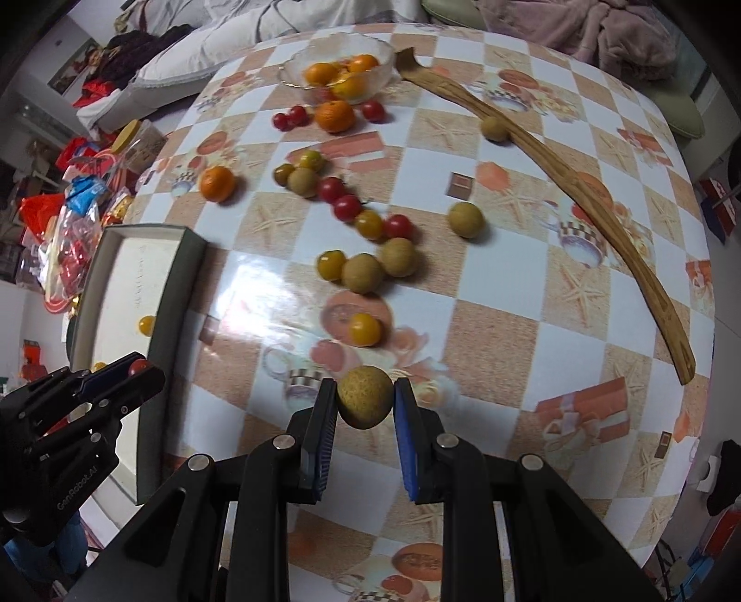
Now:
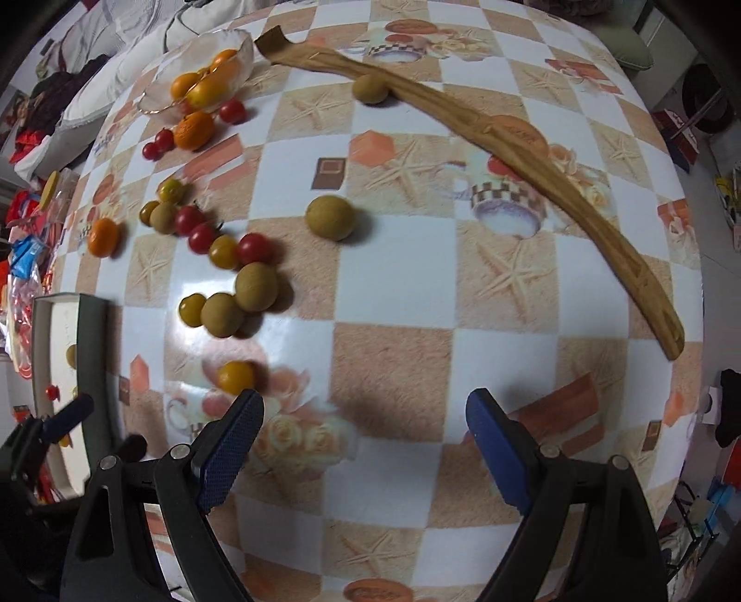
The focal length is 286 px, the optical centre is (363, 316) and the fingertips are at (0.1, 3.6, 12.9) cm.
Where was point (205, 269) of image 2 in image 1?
[339, 234]
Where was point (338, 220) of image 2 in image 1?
[475, 223]
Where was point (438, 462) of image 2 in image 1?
[514, 426]
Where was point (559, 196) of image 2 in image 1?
[617, 241]
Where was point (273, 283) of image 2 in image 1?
[415, 257]
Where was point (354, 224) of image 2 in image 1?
[481, 229]
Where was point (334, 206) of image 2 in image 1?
[473, 211]
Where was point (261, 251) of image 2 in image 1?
[406, 230]
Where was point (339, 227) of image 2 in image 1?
[473, 229]
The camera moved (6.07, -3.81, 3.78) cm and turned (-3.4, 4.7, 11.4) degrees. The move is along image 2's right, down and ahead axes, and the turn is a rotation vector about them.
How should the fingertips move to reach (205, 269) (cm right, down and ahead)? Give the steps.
In image 1: (339, 234)
Lens distortion: too large to triangulate
Depth by eye ~ 17.5 cm
Right of the camera ~ -11.0 cm
Down from the camera ~ -3.3 cm
Offset = (right, down, depth) - fingertips = (-11.0, -3.3, 17.5) - (0.1, 3.6, 12.9) = (-11.1, -6.9, 4.6) cm
Between the fingers? no
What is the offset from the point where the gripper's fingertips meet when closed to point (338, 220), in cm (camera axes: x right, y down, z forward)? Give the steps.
In image 1: (475, 223)
Lens distortion: too large to triangulate
Depth by eye ~ 14.3 cm
Right of the camera ~ -1.3 cm
Down from the camera ~ -5.0 cm
Offset = (right, down, depth) - fingertips = (-1.3, -5.0, 14.3) - (0.1, 3.6, 12.9) = (-1.4, -8.6, 1.4) cm
Between the fingers? no
